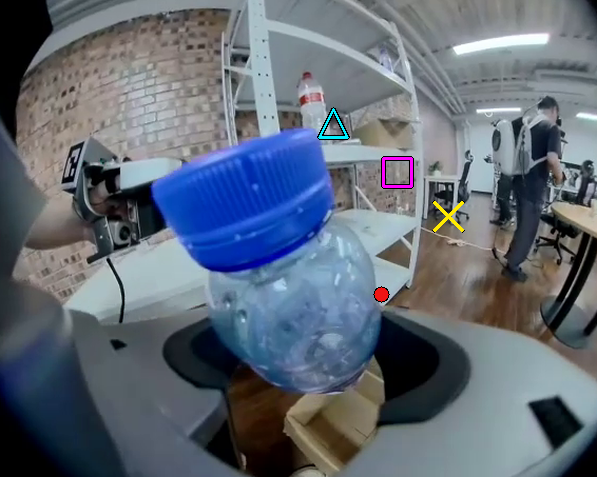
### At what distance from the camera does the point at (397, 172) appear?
1686 millimeters

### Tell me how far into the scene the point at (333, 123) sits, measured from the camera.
1103 millimeters

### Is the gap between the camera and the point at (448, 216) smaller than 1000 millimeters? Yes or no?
no

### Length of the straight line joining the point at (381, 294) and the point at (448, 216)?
2664 millimeters

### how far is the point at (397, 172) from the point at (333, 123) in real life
1124 millimeters

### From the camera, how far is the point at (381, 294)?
936 millimeters

